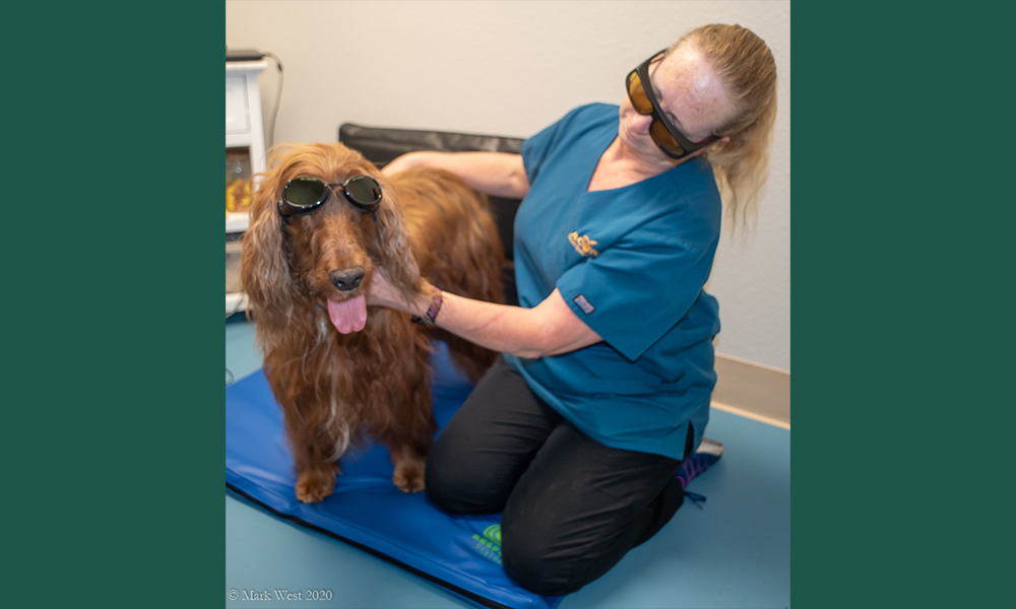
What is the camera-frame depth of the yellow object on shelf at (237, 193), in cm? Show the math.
Edge pixels: (239, 178), (239, 212)
Actual size parallel to the image plane ≈ 19.4 cm
Size in the image = 212 - 178 = 34 px
Focal length ≈ 680 px
Distance from the camera = focal length × actual size / size in the image = 680 × 19.4 / 34 = 388.0 cm
